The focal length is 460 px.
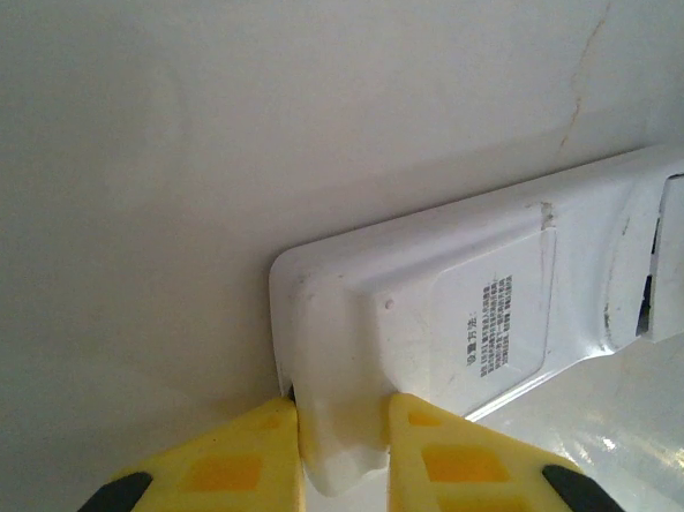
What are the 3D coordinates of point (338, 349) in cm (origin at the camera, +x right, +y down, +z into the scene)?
(-0.1, 1.7, 8.0)

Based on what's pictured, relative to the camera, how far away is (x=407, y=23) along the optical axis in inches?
3.40

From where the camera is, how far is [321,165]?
8.5 cm

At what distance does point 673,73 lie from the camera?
0.140m

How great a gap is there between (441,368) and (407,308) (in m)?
0.019

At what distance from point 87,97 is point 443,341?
0.074 metres

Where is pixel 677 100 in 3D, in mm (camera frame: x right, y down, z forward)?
(109, -51, 147)

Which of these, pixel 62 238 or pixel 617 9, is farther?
pixel 617 9

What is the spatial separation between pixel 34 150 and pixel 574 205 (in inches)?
4.10

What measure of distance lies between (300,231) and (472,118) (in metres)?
0.048

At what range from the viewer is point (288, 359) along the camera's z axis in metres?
0.082

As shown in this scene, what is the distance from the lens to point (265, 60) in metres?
0.074

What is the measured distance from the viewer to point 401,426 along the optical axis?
0.253 feet

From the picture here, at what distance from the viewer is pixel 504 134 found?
0.109m

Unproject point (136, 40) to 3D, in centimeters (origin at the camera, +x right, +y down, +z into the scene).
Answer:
(-2.9, -3.1, 6.4)

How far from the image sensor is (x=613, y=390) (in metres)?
0.186

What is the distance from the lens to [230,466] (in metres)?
0.070

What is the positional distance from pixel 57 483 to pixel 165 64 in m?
0.072

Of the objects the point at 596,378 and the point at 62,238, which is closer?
the point at 62,238

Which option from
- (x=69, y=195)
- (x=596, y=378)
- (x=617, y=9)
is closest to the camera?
(x=69, y=195)

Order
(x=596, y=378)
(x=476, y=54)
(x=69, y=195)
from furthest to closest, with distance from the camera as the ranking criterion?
(x=596, y=378) > (x=476, y=54) > (x=69, y=195)

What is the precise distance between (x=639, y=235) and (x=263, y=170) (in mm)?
102

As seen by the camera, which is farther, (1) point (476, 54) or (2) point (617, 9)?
(2) point (617, 9)
